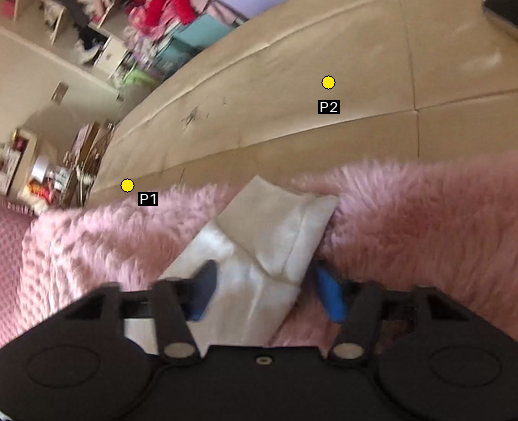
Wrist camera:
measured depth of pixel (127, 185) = 556 mm
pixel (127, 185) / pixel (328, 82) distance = 466 mm
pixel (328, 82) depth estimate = 243 mm
